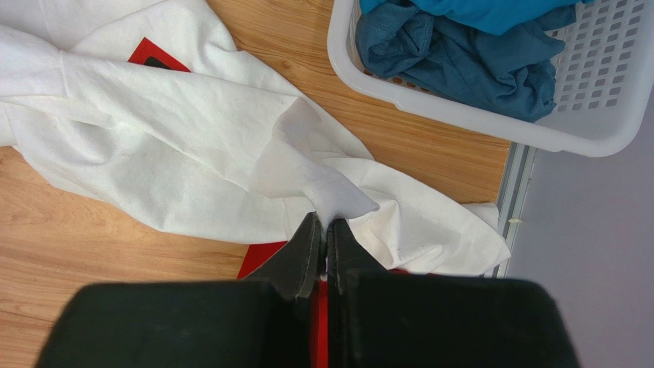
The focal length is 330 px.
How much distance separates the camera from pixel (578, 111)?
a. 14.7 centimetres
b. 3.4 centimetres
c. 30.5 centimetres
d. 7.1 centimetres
c.
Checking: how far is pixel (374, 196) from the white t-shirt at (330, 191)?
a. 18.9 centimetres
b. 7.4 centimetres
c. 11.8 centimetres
a.
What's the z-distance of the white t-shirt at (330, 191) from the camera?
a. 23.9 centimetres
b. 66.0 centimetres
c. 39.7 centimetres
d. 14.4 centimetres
d.
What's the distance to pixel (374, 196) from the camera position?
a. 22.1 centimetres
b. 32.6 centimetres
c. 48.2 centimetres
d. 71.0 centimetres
b.
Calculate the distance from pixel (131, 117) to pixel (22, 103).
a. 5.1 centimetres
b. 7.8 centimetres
b.
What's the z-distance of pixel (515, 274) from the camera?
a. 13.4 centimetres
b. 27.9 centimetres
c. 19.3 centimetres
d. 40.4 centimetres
d.
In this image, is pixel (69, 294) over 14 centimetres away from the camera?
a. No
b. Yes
b.
